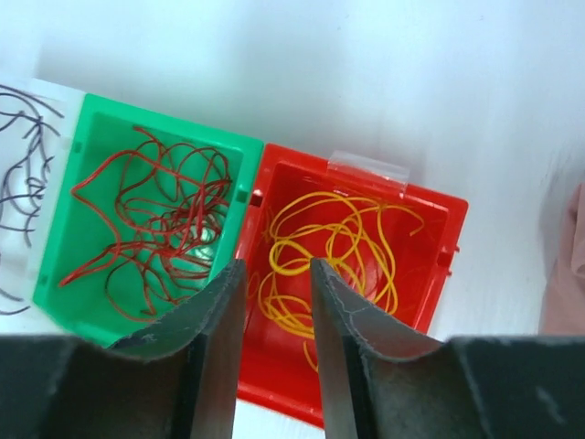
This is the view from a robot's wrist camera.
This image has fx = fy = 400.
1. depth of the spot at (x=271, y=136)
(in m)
roughly 0.310 m
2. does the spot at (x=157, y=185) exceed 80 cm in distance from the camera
no
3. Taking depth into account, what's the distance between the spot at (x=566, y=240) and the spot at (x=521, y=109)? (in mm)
roughly 97 mm
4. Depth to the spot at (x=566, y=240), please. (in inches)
roughly 10.5 in
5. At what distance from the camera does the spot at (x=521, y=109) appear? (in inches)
roughly 11.3 in
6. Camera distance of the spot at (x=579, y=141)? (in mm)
roughly 283 mm
